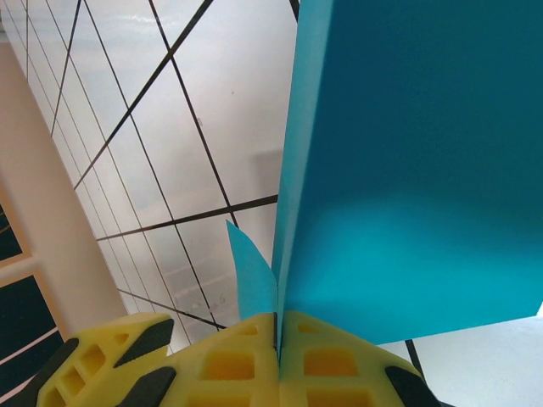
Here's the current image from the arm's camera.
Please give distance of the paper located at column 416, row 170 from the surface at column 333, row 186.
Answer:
2.5 centimeters.
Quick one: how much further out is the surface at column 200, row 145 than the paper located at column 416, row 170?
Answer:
11.2 centimeters.
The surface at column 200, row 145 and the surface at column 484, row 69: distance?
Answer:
16.1 centimeters.
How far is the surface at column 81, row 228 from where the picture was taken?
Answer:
63.7 centimeters.
